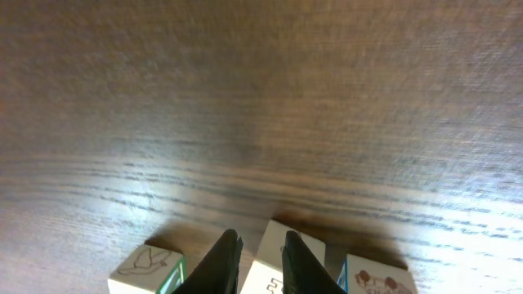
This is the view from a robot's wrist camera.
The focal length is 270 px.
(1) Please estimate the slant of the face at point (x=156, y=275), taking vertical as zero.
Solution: 3 degrees
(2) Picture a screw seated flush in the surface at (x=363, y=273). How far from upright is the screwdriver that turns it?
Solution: 85 degrees
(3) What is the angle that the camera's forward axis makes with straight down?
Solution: 25 degrees
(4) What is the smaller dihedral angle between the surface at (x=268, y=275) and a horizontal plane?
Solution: 26 degrees
